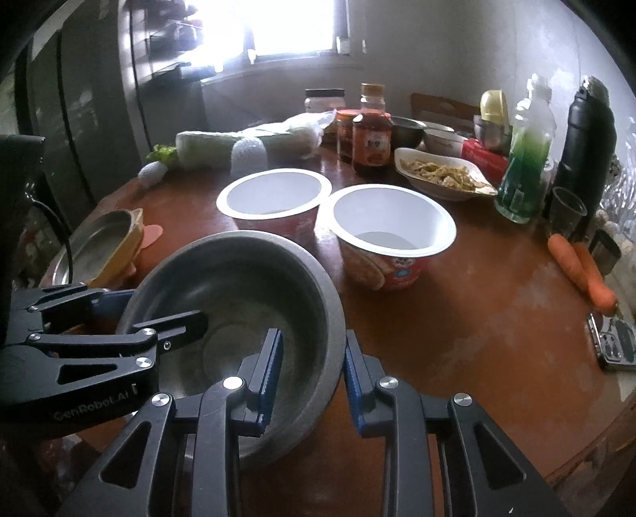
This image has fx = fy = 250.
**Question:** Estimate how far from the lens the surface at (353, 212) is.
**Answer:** 22.5 centimetres

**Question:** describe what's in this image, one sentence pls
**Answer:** Black robot gripper jaws reach over a reddish-brown table holding a large metal bowl, two empty white-lined tubs, jars, bottles, carrots and other kitchen items, with a bright window behind.

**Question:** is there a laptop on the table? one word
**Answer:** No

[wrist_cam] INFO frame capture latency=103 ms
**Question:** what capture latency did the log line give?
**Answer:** The logged capture latency was 103 ms.

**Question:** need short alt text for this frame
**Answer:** Robot grippers at a cluttered kitchen table with a metal bowl and two empty tubs.

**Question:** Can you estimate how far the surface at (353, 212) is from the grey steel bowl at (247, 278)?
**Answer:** 12.0 centimetres

